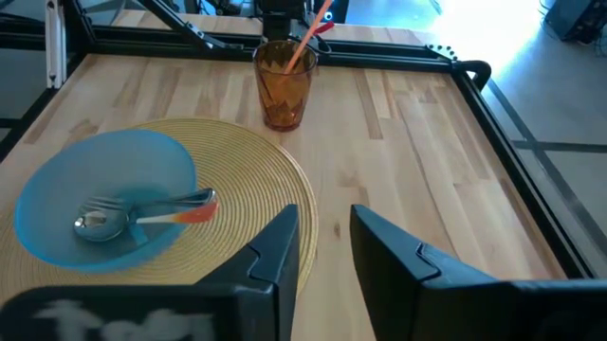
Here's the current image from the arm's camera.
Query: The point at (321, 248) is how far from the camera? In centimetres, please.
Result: 36.7 cm
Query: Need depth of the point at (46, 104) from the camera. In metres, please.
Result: 0.484 m
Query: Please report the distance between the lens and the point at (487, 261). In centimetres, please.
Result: 37.2 cm
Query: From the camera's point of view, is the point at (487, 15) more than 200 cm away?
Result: yep
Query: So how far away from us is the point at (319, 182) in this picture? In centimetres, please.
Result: 42.9 cm
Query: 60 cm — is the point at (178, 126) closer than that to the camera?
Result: yep
